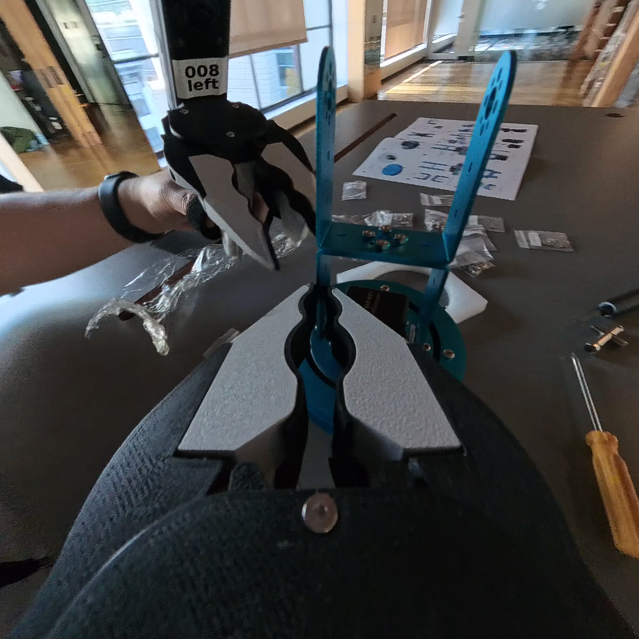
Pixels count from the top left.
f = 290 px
- Between the blue u-bracket at (x=382, y=244) and point (x=617, y=218), how much farther out is the latter? (Unit: centimeters)
- 27.4 centimeters
- How far is the counter at (x=559, y=302) from where the picture was taken? (Unit: centimeters)
- 30.0 centimeters
- Give the 3D distance separating the counter at (x=559, y=302) and the blue u-bracket at (x=382, y=244). (Unit: centimeters)
- 29.1 centimeters
- Tell me if point (x=345, y=170) is nearer to the camera than 40 centimeters.
- no
- Estimate the distance between the camera and point (x=570, y=266). (Unit: centimeters)
- 33.4 centimeters
- Which is the closer of the two, point (x=217, y=145) or point (x=453, y=366)?
- point (x=453, y=366)
- Tell me the distance from the camera to point (x=478, y=117). (Unit: centimeters)
- 9.8 centimeters
- dist point (x=617, y=218) to point (x=217, y=145)? (Unit: centimeters)
- 52.5 centimeters
